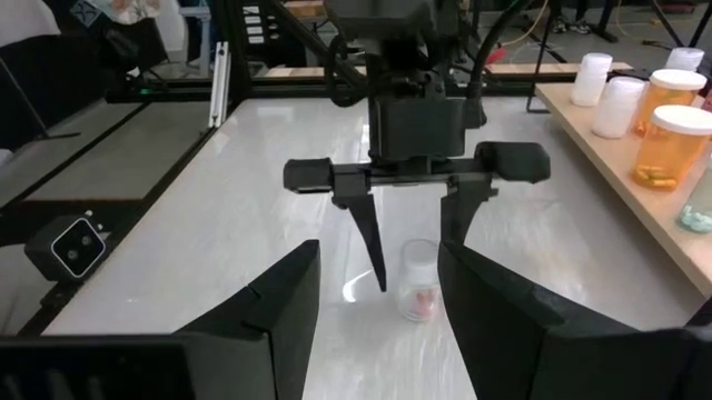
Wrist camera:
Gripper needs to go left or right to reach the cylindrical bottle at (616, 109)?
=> The lateral correction needed for the cylindrical bottle at (616, 109) is to the right.
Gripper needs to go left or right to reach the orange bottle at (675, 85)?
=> The lateral correction needed for the orange bottle at (675, 85) is to the right.
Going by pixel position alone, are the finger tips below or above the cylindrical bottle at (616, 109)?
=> The finger tips appear below the cylindrical bottle at (616, 109) in the photo.
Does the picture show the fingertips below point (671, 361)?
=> No.
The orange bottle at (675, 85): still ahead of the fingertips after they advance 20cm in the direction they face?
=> Yes.
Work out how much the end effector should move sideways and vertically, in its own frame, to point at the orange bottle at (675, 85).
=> The in-plane displacement from the gripper axis to the orange bottle at (675, 85) amounts to 311mm right and 35mm up.
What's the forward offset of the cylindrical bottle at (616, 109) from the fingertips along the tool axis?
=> To be level with the cylindrical bottle at (616, 109), the gripper must still advance 306mm.
